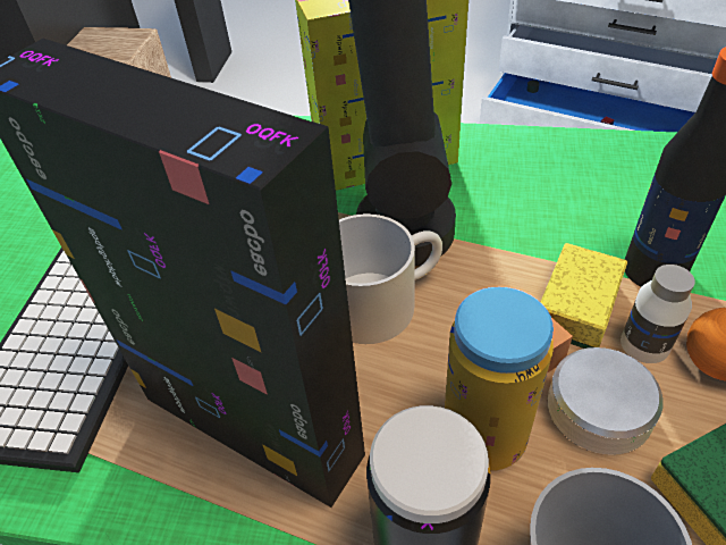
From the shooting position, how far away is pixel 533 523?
375mm

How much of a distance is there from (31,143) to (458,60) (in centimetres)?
46.1

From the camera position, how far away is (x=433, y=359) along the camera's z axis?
0.58 m

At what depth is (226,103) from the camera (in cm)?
30.3

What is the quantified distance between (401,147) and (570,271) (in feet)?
0.65

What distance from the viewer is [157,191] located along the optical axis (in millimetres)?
305

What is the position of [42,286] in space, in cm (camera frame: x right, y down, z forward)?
(-32.7, 1.4, 64.7)

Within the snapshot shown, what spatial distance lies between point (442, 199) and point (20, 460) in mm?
428

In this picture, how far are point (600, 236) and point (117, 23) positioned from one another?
160.2 cm

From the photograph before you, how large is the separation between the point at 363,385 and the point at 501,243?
0.747 ft

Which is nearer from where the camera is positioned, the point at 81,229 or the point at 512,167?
the point at 81,229

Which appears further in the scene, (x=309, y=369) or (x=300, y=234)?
(x=309, y=369)

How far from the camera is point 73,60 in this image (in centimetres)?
34.1

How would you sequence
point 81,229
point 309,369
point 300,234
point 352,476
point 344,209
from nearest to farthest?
1. point 300,234
2. point 309,369
3. point 81,229
4. point 352,476
5. point 344,209

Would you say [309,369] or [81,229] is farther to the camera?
[81,229]

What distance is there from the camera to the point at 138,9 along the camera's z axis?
8.284 ft

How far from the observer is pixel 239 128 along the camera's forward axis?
0.946 ft

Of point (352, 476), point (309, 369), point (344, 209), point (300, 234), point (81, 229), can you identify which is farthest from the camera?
point (344, 209)

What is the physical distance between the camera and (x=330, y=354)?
1.251ft

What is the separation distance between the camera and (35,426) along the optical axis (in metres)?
0.54

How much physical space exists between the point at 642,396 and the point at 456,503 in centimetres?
23.3

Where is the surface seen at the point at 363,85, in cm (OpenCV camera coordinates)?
(0.0, -16.2, 54.9)

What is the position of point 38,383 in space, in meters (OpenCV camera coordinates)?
(-0.290, 0.099, 0.566)
